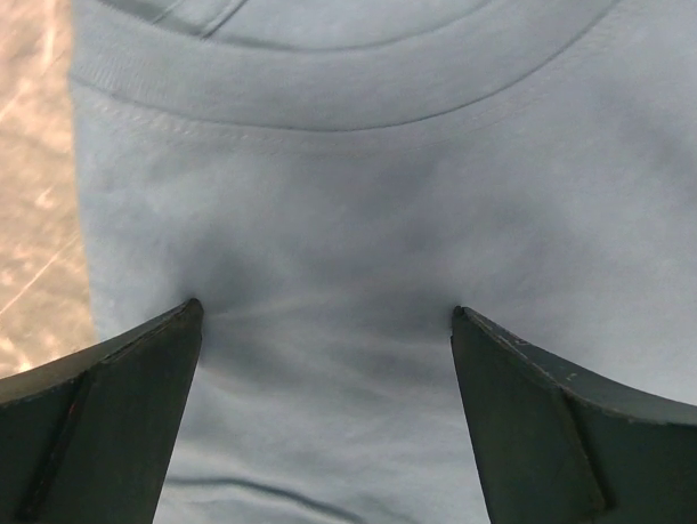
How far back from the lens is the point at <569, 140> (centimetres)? Around 12.8 centimetres.
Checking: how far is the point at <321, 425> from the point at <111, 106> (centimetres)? Straight line: 13.2 centimetres.
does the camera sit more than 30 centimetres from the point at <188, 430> no
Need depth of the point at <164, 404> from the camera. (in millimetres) Looks like 119 millimetres.
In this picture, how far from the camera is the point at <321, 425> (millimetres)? 175 millimetres.
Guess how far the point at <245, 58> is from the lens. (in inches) About 4.7 inches.
